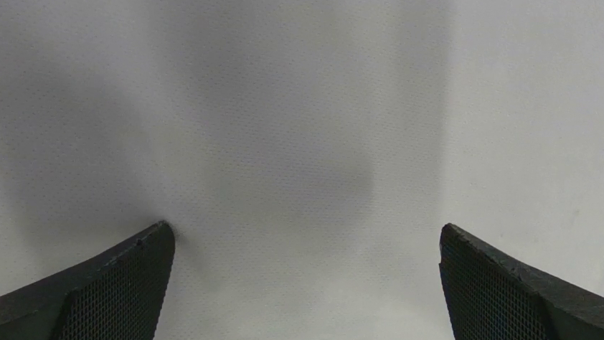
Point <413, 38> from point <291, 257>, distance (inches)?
3.5in
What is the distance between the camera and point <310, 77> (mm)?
153mm
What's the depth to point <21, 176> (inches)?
5.2in
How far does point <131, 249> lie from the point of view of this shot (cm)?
11.8cm
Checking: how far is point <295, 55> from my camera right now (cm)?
14.9cm
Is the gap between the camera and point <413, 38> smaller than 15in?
yes
